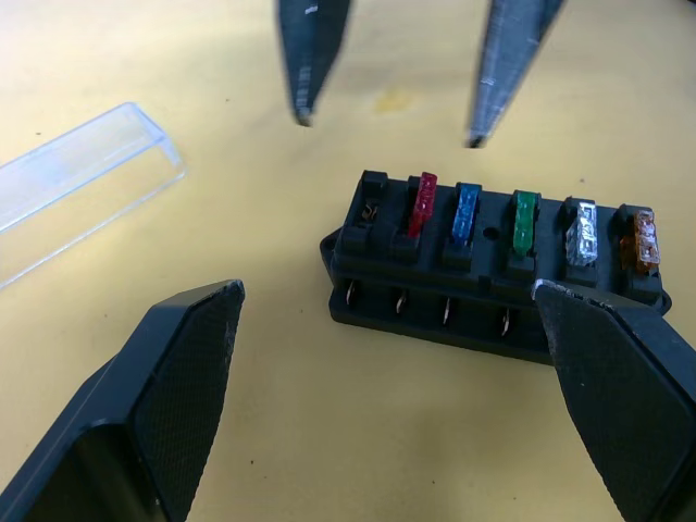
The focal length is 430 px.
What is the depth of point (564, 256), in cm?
12.3
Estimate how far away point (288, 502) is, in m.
0.114
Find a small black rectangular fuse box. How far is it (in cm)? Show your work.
Location: (438, 285)
Endpoints: (485, 351), (506, 194)
Size in the image = √((506 - 485)² + (351 - 194)²) = 158 px
Real size ≈ 5.0 cm
Distance = focal length × real size / size in the image = 430 × 5.0 / 158 = 13.6 cm
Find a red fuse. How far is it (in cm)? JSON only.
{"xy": [421, 212], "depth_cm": 13.0}
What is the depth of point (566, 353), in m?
0.088
